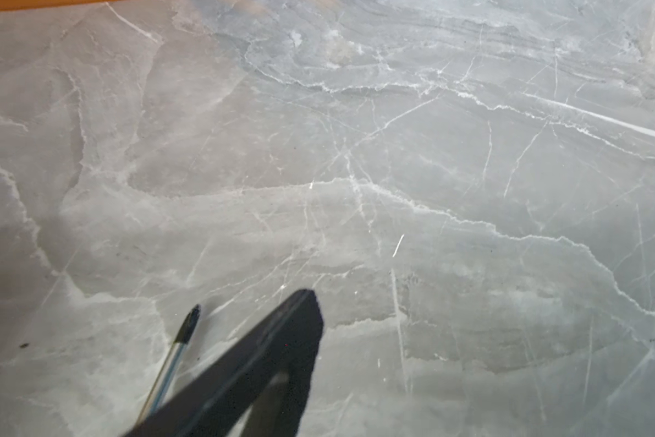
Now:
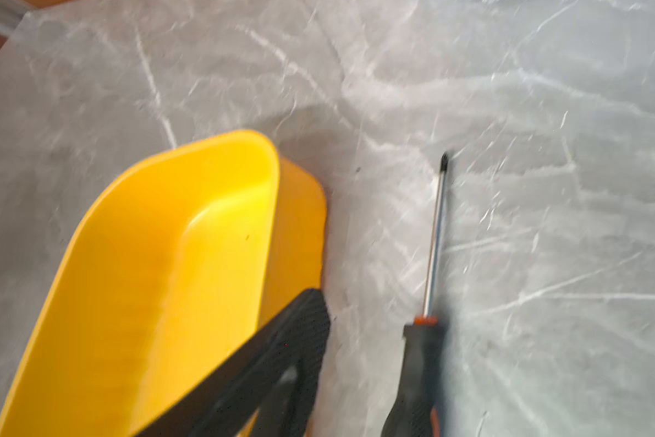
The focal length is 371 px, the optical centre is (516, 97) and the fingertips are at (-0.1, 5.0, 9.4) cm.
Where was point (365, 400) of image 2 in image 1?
out of view
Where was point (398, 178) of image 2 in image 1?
[99, 357]
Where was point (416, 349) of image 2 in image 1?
out of view
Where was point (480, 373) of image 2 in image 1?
out of view
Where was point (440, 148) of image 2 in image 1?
[195, 298]
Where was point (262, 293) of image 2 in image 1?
out of view
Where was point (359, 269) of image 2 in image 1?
out of view
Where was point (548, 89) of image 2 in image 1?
[384, 202]
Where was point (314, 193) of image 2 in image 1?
out of view
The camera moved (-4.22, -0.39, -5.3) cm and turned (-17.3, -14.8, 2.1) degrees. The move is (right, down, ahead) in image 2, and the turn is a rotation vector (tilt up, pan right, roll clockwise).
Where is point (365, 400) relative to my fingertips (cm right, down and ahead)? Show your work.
Match in image 1: out of view, so can't triangulate
Estimated depth ~ 22.5 cm
Right of the camera ~ -9.1 cm
Down from the camera ~ 17.3 cm
From the fingertips = (right, down, depth) - fingertips = (-9.1, 17.3, 22.5) - (-0.1, 5.0, 9.4) = (-9.0, 12.3, 13.1) cm
If I closed now, would that point be between the fingertips? no
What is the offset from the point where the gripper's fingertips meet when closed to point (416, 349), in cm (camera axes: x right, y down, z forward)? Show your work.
Match in image 1: out of view, so can't triangulate
Estimated depth ~ 21.2 cm
Right of the camera ~ -5.7 cm
Down from the camera ~ 13.5 cm
From the fingertips = (right, down, depth) - fingertips = (-5.7, 13.5, 21.2) - (-0.1, 5.0, 9.4) = (-5.6, 8.5, 11.8) cm
If I closed now, would that point be between the fingertips? no
